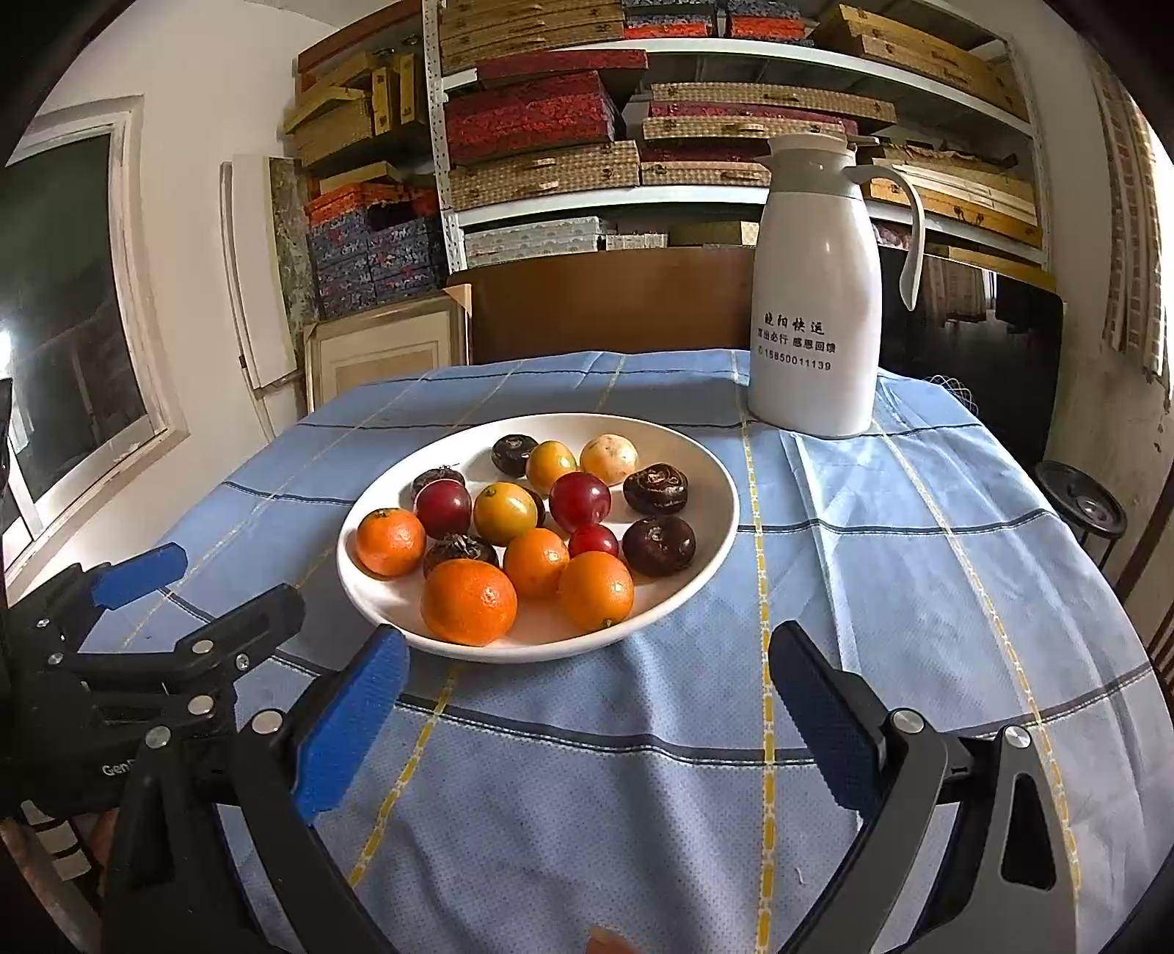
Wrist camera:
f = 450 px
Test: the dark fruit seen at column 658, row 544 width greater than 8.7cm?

No

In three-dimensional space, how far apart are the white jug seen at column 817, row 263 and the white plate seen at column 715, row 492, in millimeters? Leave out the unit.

244

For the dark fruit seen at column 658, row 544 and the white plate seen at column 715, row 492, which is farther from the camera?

white plate

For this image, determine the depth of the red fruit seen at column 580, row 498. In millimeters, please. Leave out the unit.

276

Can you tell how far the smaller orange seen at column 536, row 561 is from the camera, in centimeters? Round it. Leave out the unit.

23

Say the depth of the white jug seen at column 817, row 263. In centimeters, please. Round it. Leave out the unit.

33

